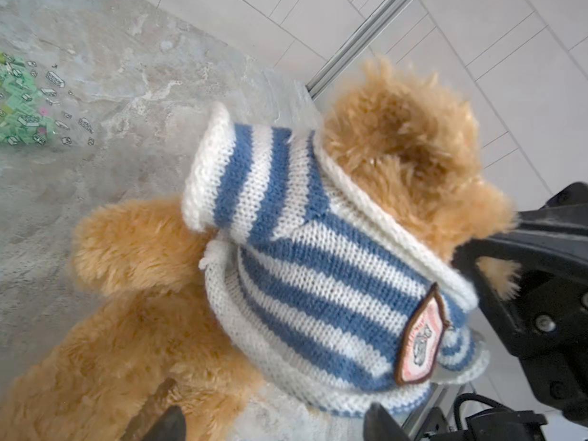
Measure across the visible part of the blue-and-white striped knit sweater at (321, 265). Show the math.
True size ≈ 7.1 cm
Edges: (240, 349), (379, 207)
Apparent size = √((379 - 240)² + (349 - 207)²) = 199 px
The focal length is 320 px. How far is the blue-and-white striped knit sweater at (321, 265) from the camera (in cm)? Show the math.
Depth = focal length × true size / apparent size = 320 × 7.1 / 199 = 11.4 cm
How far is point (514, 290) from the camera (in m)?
0.158
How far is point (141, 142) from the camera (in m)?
0.363
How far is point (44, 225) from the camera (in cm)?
25.5
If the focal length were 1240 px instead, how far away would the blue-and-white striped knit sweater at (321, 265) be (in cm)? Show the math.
Depth = focal length × true size / apparent size = 1240 × 7.1 / 199 = 44.2 cm
